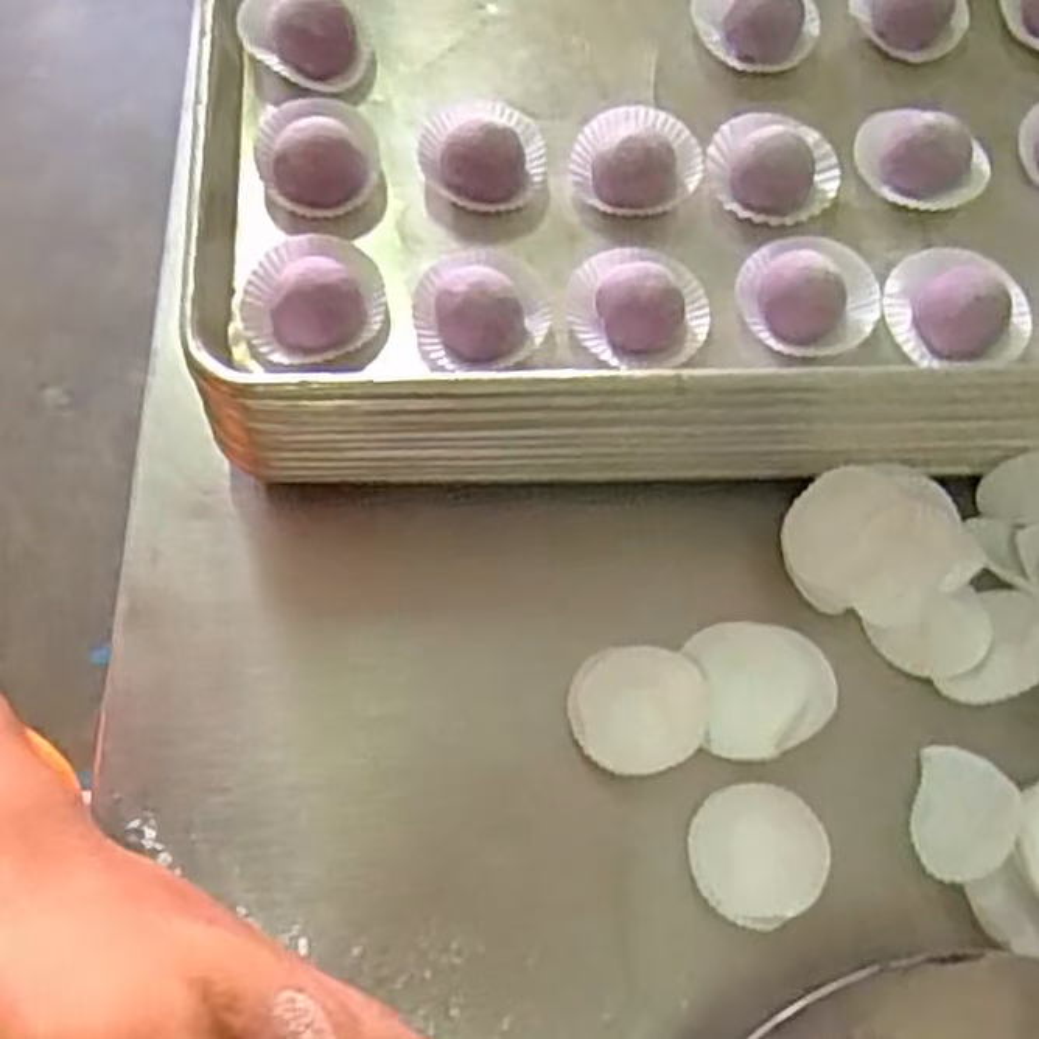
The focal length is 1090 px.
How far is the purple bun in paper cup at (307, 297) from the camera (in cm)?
46.2
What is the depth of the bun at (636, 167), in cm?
48.9
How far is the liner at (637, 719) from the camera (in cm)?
49.6
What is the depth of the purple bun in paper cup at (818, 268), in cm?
47.0
